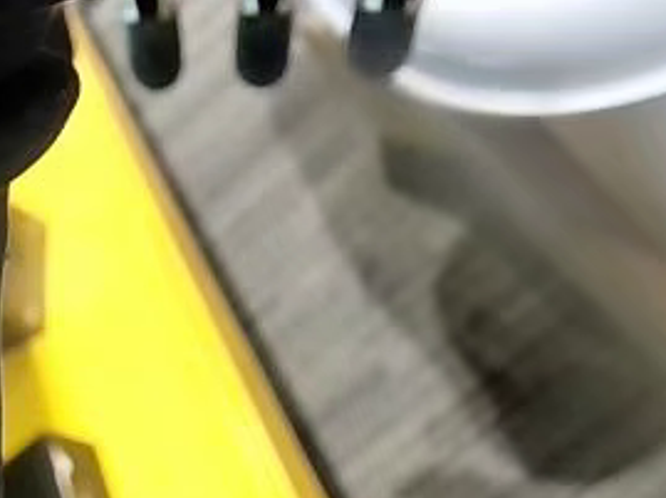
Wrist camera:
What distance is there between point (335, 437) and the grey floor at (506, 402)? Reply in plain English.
Estimated: 14.4 cm.
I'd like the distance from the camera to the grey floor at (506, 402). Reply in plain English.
The grey floor at (506, 402) sits about 64.9 cm away.
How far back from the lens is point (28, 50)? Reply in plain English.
About 5.7 cm.
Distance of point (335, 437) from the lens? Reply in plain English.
Roughly 68.9 cm from the viewpoint.
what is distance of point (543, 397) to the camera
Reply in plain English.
The depth is 63.9 cm.
